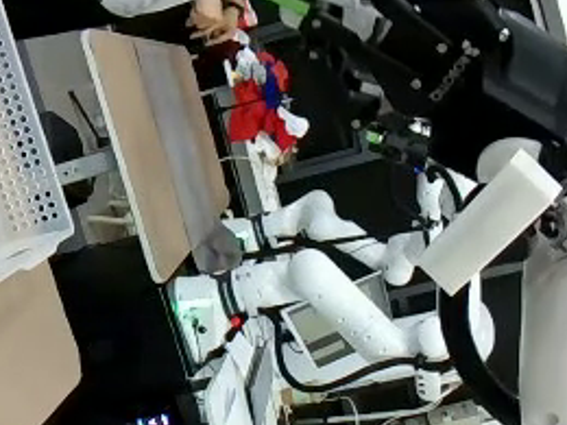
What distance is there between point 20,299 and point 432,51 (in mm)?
575

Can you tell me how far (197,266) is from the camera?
2104 millimetres

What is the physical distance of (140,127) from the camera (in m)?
1.921

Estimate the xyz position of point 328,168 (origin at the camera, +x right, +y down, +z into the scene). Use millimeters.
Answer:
(261, -256, 4579)

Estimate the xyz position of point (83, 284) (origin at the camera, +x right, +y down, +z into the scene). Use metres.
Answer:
(-0.545, 0.191, 2.109)

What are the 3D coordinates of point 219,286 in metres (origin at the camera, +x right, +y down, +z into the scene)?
(-0.151, 0.174, 1.860)

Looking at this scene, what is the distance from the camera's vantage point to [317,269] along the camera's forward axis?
5.794 ft

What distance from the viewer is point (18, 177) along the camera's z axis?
2.605 feet

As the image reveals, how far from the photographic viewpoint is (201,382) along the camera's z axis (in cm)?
186.0

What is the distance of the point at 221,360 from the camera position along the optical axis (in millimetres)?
1967

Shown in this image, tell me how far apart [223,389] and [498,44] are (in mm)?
1656

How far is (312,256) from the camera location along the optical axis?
179.0cm

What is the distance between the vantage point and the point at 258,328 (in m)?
2.380

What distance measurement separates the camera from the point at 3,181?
31.32 inches
